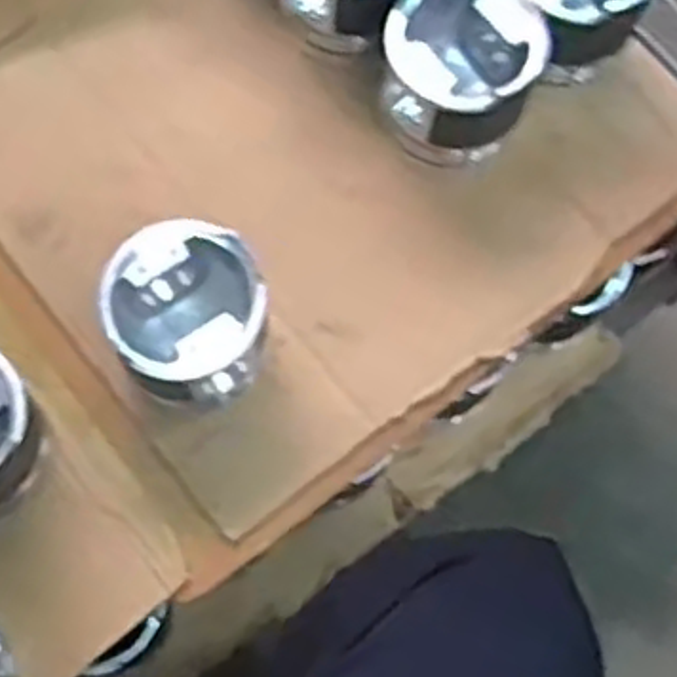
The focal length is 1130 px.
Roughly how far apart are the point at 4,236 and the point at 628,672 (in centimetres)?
66.3

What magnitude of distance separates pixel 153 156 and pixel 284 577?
0.322 m

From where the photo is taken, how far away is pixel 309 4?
0.773 m

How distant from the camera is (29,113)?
0.807 metres

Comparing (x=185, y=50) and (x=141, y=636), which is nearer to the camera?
(x=141, y=636)

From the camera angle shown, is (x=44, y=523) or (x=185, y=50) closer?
(x=44, y=523)

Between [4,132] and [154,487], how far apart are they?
0.929 feet

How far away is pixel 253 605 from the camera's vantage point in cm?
82.0

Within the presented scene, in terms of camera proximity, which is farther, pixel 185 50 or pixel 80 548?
pixel 185 50

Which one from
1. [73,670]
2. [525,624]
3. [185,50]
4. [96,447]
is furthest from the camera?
[185,50]

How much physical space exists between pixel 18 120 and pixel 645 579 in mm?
676

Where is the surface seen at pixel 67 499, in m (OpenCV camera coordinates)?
(-0.183, 0.109, 0.747)

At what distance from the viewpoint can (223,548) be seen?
724mm

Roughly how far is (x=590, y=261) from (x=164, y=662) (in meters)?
0.418

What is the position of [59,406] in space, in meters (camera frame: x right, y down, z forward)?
(-0.193, 0.047, 0.766)

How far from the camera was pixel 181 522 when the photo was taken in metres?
0.727

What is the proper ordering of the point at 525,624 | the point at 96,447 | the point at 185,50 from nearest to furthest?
the point at 525,624
the point at 96,447
the point at 185,50

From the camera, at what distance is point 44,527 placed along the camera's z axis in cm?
73.8

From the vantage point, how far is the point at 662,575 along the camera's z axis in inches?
41.24

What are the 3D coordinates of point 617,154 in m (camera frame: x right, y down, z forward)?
(0.194, -0.128, 0.817)

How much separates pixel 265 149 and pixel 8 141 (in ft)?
0.610

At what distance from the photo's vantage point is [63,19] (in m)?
0.828

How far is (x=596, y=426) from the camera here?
1.064m
